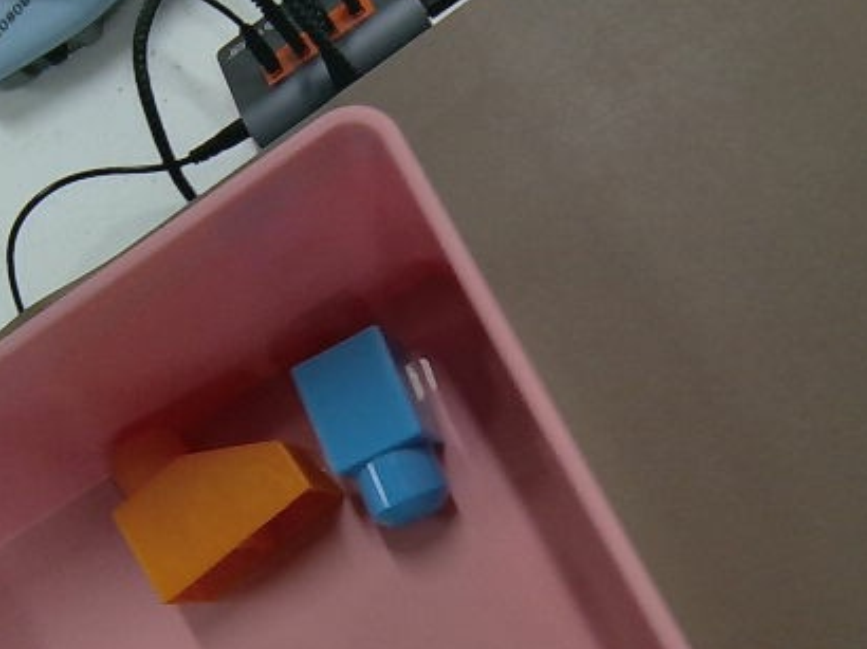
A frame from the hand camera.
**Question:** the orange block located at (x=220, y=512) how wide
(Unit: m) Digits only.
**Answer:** 0.065

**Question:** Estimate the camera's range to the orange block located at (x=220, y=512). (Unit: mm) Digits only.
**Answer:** 310

